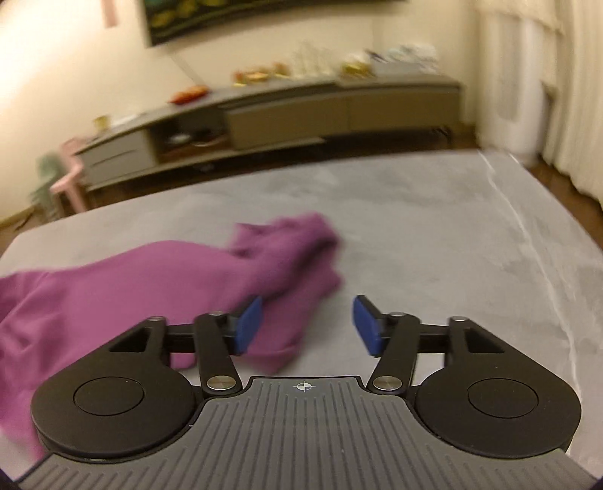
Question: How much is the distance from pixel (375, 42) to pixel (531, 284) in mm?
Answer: 1518 mm

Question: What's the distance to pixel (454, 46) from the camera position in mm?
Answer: 1184 mm

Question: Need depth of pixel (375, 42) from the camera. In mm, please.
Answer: 1231 mm

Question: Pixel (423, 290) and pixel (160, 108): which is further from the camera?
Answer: pixel (160, 108)

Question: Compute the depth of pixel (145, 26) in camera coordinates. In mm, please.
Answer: 1025 mm

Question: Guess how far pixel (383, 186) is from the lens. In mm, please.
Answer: 394 mm

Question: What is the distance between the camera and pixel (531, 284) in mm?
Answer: 228 mm

